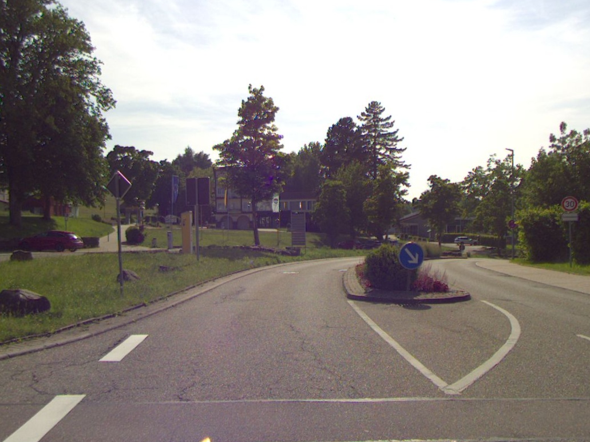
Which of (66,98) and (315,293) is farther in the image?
(66,98)

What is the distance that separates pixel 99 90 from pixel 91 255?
32.9 m

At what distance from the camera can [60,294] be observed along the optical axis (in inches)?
371

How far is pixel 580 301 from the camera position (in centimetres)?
1238

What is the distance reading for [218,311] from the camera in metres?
9.64

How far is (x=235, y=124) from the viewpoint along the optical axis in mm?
36547

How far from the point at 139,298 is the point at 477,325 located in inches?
237

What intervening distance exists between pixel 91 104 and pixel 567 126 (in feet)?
119

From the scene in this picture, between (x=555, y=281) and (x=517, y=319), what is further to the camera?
(x=555, y=281)

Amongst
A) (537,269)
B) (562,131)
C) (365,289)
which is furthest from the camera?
(562,131)

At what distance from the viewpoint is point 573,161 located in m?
38.6

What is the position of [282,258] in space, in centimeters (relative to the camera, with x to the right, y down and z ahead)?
(-68, 181, 2858)

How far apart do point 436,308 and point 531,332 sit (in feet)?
7.92

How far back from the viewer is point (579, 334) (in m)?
8.26

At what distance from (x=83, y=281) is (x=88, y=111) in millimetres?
40255

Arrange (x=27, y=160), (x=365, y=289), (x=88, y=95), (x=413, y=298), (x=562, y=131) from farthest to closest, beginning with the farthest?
1. (x=88, y=95)
2. (x=27, y=160)
3. (x=562, y=131)
4. (x=365, y=289)
5. (x=413, y=298)

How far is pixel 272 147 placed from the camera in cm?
3660

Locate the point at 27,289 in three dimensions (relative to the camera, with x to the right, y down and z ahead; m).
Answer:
(-4.24, 1.05, 8.67)

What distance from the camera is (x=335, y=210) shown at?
78.7 metres

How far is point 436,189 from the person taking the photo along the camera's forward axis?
7038cm

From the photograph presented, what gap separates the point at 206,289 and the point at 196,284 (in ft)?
2.53

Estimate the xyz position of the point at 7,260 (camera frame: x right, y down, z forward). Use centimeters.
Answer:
(-739, 98, 1404)

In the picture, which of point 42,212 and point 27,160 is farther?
point 42,212
